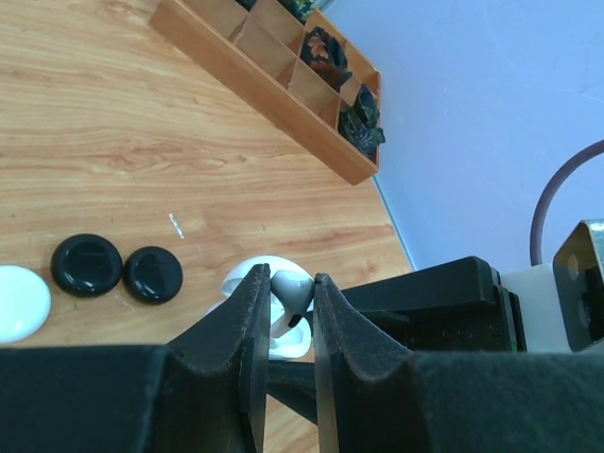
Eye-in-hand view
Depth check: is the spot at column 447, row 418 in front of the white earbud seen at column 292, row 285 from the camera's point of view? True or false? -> true
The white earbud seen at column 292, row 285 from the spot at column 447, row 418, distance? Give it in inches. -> 4.5 inches
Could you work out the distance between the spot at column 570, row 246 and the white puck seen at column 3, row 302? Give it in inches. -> 11.9 inches
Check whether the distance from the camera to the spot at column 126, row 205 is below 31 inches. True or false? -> true
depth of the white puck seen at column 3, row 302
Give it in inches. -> 9.8 inches
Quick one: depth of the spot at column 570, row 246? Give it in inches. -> 6.2 inches
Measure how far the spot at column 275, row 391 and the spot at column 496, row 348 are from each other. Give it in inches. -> 4.0 inches
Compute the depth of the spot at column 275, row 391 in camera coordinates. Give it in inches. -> 7.9 inches
